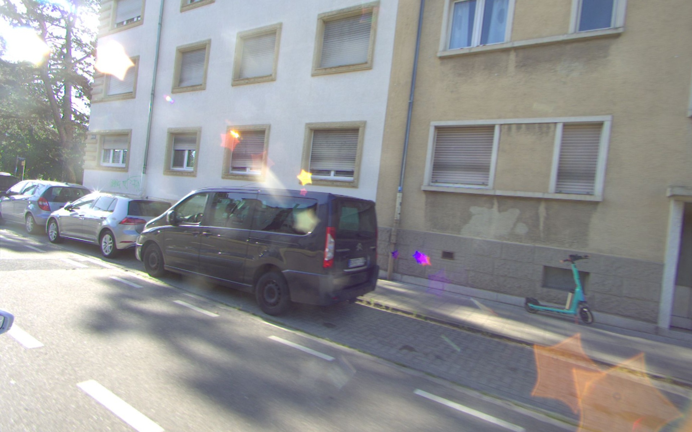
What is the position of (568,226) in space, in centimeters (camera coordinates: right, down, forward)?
(443, 3, 715)

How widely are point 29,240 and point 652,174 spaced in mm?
14772

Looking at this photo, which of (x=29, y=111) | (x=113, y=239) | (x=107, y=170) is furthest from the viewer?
(x=29, y=111)

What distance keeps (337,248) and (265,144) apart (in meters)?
7.22

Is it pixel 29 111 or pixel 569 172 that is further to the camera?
pixel 29 111

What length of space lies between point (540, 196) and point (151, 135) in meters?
14.5

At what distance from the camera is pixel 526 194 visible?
24.5ft

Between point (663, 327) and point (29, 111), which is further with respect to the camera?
point (29, 111)

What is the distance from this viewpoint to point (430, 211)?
8596 mm

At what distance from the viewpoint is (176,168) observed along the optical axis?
14.1 meters

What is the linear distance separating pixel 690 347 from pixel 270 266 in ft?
22.9

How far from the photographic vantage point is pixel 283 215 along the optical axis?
17.6 feet

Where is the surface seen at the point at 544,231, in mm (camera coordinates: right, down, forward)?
(4067, 113, 7356)

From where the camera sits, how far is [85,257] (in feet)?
27.2

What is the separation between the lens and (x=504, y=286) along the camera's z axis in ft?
25.1

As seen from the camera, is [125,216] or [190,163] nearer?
[125,216]

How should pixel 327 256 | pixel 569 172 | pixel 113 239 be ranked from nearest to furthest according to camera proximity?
pixel 327 256 → pixel 569 172 → pixel 113 239

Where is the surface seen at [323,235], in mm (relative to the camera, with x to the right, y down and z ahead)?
(-342, 139, 5083)

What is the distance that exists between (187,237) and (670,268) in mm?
8642

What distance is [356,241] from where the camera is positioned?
567cm

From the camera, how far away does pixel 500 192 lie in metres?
7.72

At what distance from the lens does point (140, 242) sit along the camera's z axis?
7153 mm

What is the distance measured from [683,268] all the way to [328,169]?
8080mm
